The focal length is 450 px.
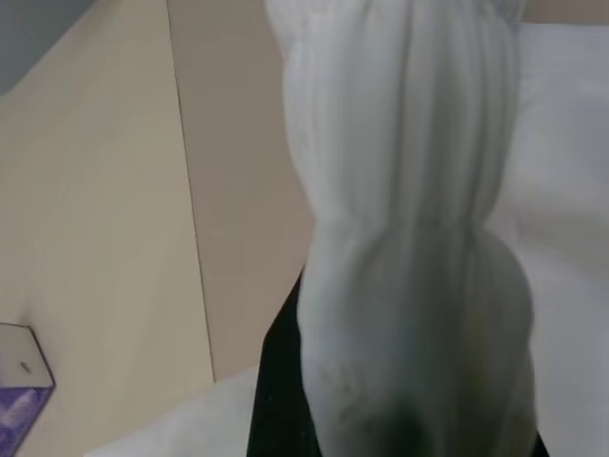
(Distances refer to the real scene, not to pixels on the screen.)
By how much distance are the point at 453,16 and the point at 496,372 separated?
0.063 m

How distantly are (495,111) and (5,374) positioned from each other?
399 mm

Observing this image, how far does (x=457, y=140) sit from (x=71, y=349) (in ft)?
1.253

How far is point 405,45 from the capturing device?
3.20 inches

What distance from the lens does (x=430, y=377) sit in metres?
0.068

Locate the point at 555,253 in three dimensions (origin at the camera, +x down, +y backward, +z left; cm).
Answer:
(1.0, -17.9, -10.3)

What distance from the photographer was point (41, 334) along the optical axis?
40.4 centimetres

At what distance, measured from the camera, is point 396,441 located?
0.065 m

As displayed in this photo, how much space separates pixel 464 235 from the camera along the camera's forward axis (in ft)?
0.246

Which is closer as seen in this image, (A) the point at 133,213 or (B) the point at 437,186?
(B) the point at 437,186

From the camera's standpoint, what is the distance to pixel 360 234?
0.249 feet

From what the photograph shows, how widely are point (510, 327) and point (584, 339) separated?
120 millimetres

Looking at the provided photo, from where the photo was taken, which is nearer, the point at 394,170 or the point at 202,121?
the point at 394,170

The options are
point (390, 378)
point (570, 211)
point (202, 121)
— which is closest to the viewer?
point (390, 378)

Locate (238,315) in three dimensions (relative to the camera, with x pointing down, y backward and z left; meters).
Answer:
(0.052, -0.270, 0.040)

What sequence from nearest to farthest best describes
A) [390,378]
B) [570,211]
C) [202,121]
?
1. [390,378]
2. [570,211]
3. [202,121]

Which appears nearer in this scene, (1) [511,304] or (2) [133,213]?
(1) [511,304]

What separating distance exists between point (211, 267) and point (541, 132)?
0.209 meters

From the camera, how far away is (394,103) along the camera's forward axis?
8.0cm

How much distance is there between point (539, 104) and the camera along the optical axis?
191 mm

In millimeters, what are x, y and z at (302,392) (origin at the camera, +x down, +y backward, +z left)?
(25, -68, 0)

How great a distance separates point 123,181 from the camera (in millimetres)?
404

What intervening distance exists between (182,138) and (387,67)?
0.317 metres
